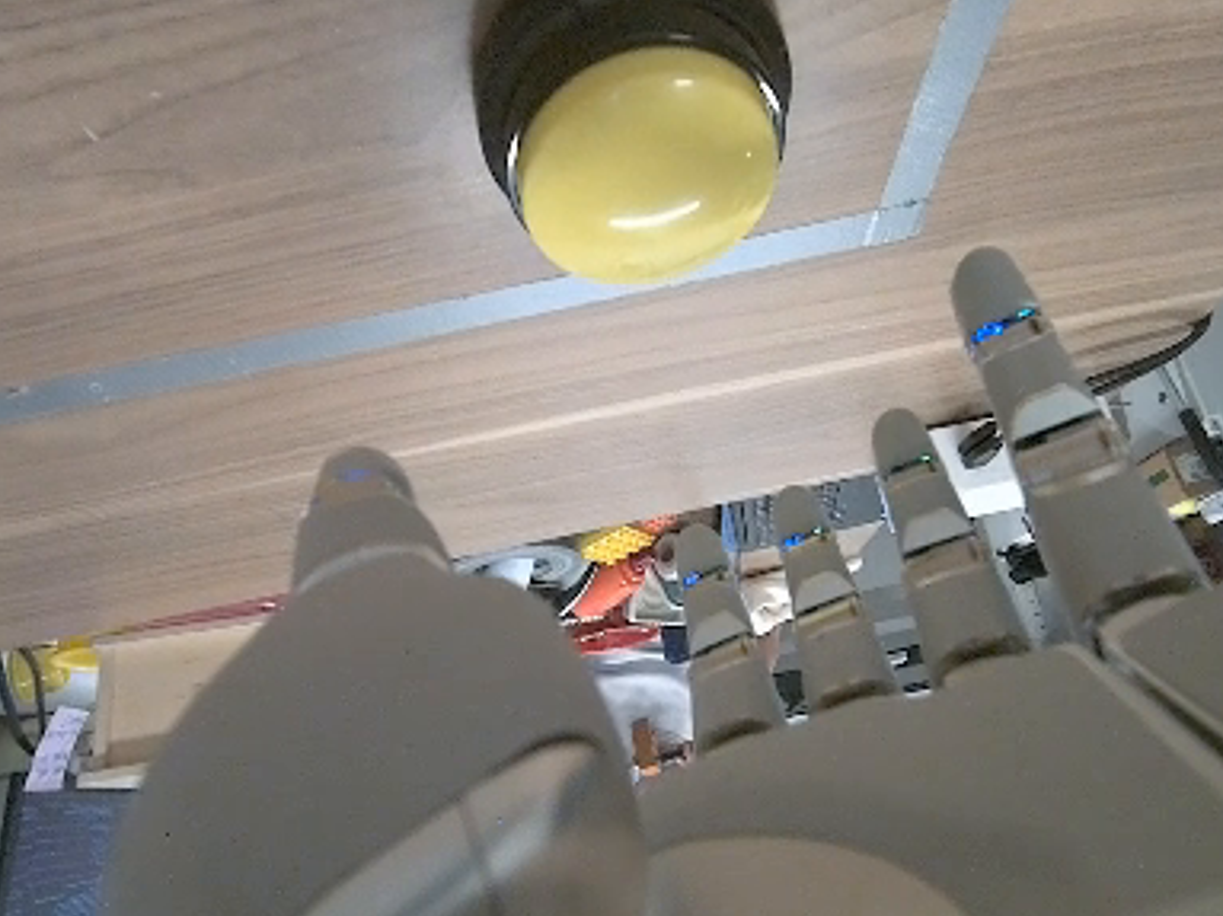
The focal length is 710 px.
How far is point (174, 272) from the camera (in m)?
0.227
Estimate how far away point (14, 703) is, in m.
0.646
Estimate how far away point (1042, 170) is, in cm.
26.2
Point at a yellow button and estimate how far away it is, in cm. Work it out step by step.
Position in the image: (646, 154)
Endpoints: (520, 207), (771, 123)
Size in the image = √((771 − 520)² + (207 − 123)²) = 265 px
True size ≈ 6.7 cm
Depth = focal length × true size ÷ size in the image = 710 × 6.7 ÷ 265 = 18.0 cm
